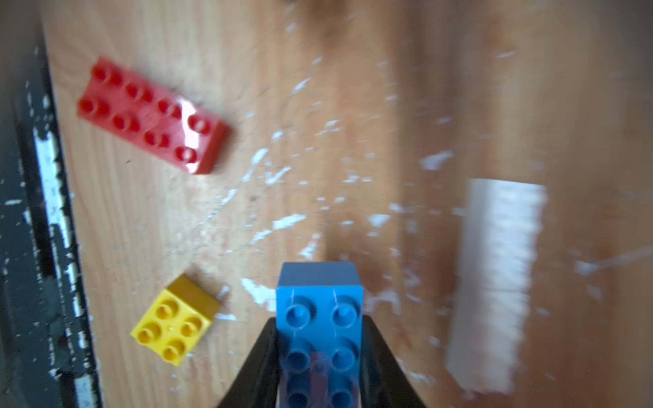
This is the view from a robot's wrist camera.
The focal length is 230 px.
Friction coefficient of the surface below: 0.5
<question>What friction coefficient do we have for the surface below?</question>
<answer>0.5</answer>
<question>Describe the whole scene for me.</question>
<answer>A gripper with dark fingers is holding a blue studded toy brick over a worn, scuffed wood-look surface. A red brick and a smaller yellow one lie to the left, and a blurry white one is on the right. A dark, scratched edge runs down the left side.</answer>
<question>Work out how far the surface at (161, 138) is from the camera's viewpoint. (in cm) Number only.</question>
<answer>12.4</answer>
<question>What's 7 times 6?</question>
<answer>42</answer>
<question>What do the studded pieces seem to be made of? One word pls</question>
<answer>Plastic</answer>
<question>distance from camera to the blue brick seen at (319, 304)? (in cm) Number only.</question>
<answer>8.5</answer>
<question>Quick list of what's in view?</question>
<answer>Red, yellow, blue and white toy bricks, gripper fingers, worn surface</answer>
